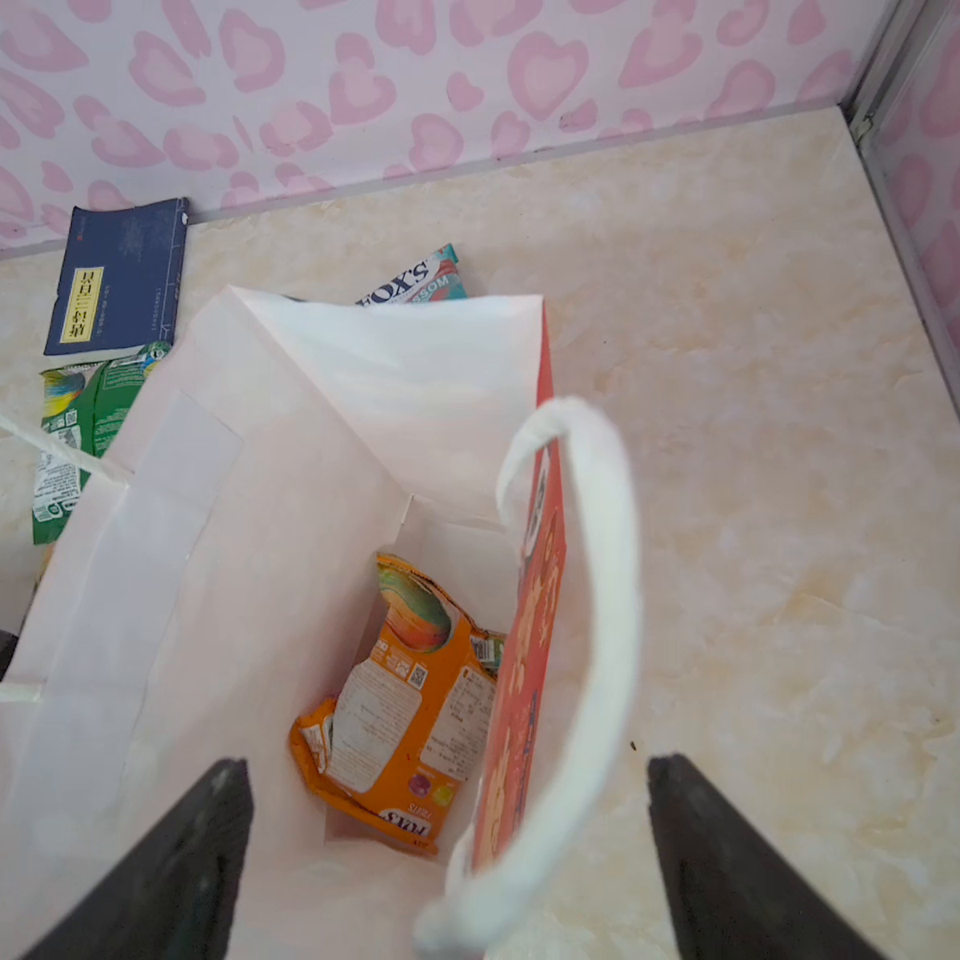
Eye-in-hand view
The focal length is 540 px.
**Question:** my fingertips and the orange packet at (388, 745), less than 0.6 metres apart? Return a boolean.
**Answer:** True

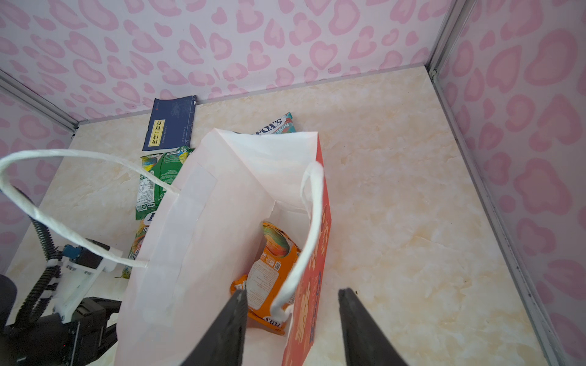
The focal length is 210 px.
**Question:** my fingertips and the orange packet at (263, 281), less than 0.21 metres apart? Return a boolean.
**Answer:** False

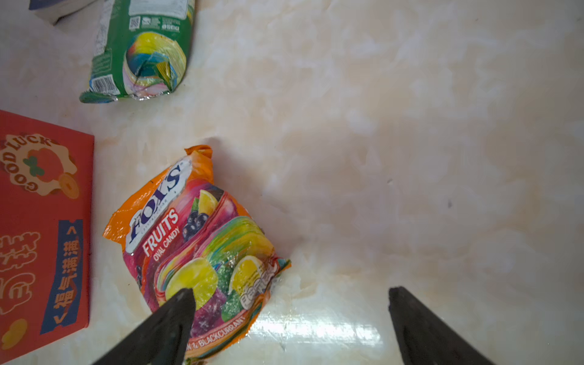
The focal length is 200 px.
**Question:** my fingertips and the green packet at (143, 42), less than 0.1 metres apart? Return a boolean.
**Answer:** False

